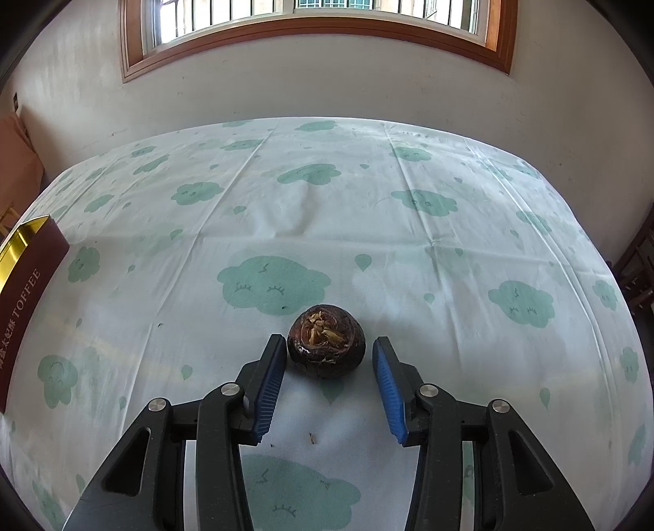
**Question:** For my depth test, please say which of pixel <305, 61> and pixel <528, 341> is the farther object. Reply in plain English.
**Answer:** That would be pixel <305, 61>.

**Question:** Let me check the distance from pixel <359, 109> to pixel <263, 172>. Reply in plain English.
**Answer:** 66.7 cm

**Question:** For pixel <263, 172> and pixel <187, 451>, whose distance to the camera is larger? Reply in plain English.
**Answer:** Looks like pixel <263, 172>.

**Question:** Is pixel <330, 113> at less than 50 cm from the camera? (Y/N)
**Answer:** N

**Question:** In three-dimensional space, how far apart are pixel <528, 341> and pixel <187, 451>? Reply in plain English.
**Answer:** ~21.2 cm

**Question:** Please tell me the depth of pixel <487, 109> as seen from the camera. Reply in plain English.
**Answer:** Around 60.0 cm.

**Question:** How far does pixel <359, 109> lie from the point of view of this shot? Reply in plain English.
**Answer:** It's 70.9 cm away.

